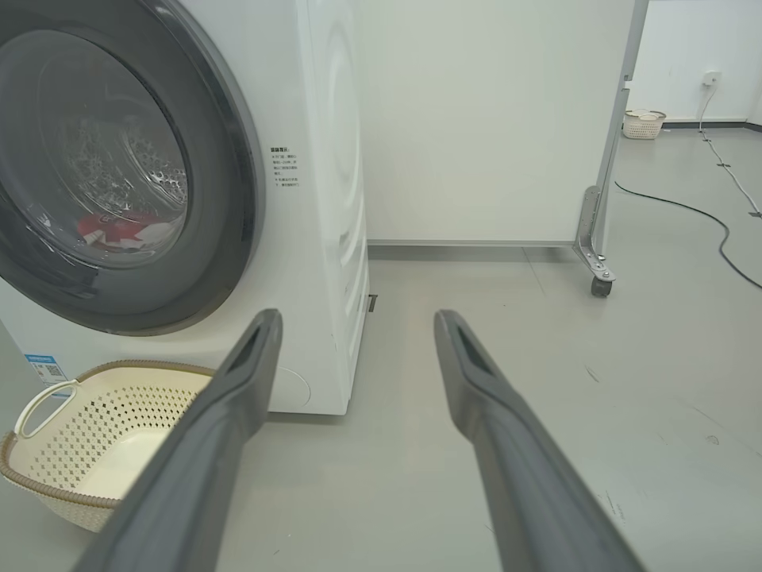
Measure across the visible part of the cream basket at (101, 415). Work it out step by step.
True size ≈ 23.7 cm
Edges: (40, 499), (142, 361)
Apparent size = √((142 - 40)² + (499 - 361)²) = 172 px
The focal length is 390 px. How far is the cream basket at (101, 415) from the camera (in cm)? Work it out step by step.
Depth = focal length · true size / apparent size = 390 · 23.7 / 172 = 53.7 cm
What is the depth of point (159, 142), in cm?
47.1
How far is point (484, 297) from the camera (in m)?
0.96
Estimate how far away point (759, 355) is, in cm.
70.0
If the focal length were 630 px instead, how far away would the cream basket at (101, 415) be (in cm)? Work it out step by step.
Depth = focal length · true size / apparent size = 630 · 23.7 / 172 = 86.8 cm
